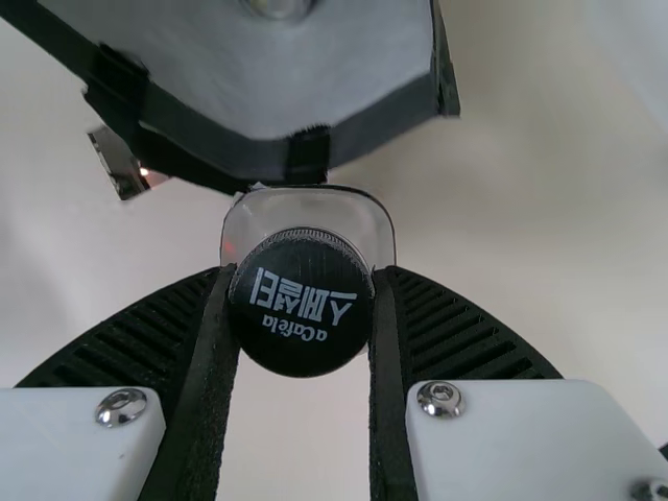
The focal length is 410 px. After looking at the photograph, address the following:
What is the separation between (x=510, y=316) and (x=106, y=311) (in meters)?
0.325

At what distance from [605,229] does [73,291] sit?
0.443m

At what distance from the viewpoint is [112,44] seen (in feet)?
0.670

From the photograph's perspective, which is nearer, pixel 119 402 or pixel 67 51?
pixel 119 402

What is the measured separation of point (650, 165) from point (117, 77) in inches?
16.31

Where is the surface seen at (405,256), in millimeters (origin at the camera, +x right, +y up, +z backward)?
(58, -5, -337)

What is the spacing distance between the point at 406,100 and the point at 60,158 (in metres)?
0.296

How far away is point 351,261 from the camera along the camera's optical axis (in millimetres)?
104

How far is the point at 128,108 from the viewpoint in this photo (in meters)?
0.199

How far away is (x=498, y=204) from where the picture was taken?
346mm

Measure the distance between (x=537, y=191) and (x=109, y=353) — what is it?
352 millimetres

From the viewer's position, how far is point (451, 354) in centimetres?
8.2

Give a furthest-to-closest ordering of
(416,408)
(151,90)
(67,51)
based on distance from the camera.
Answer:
(151,90) > (67,51) > (416,408)

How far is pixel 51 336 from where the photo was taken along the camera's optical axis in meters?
0.319

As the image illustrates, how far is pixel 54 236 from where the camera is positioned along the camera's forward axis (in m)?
0.329

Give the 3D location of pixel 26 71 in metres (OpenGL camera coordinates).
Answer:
(-0.264, 0.153, -0.347)

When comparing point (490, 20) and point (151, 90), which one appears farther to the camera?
point (490, 20)

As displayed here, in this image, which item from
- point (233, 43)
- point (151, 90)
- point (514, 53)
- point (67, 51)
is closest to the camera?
point (67, 51)

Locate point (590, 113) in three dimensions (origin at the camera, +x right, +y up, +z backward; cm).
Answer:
(22.7, 12.1, -36.0)

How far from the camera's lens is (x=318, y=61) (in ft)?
0.873

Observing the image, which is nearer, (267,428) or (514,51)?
(267,428)

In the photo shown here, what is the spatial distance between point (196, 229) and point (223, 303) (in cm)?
24.9

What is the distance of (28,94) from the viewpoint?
345 mm
